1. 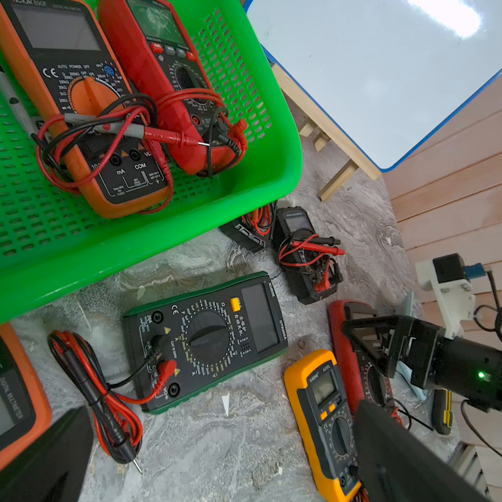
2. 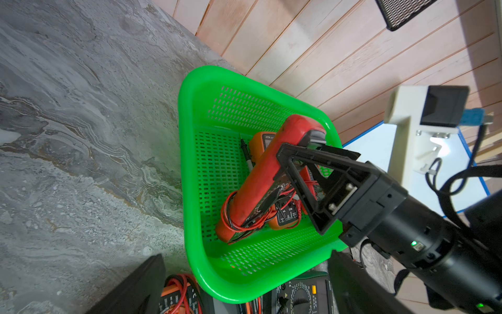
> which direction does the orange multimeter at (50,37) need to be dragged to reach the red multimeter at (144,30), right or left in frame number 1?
right
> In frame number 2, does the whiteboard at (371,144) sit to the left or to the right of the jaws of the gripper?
right
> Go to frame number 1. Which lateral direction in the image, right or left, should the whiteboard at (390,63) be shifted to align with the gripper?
left
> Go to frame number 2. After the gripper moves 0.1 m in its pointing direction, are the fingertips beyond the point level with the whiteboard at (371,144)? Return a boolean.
false
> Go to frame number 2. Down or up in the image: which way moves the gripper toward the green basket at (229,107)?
up
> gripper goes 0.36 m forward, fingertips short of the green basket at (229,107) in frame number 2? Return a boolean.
false
